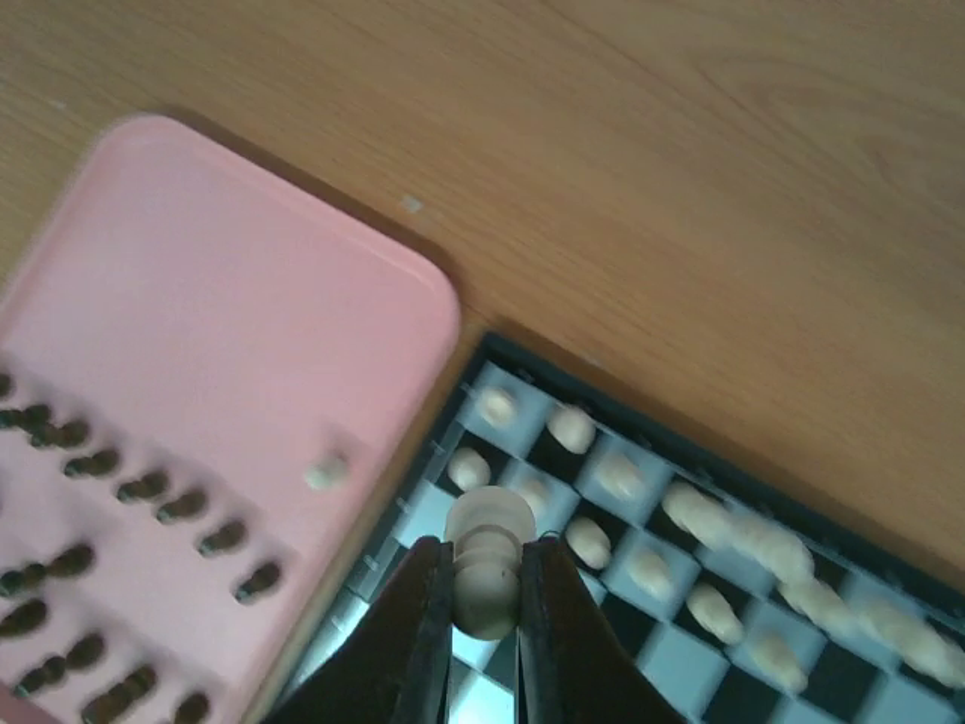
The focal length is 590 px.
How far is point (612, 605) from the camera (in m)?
0.271
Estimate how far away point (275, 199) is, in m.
0.312
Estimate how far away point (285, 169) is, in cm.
31.7
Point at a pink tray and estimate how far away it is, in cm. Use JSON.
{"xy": [232, 331], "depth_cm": 30.9}
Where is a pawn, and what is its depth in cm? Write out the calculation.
Position in the image: (266, 576)
Opposite edges: (239, 601), (278, 566)
Size in the image = √((278 - 239)² + (601 - 566)²) = 52 px
True size ≈ 2.6 cm
Depth = focal length · true size / size in the image = 590 · 2.6 / 52 = 29.5 cm
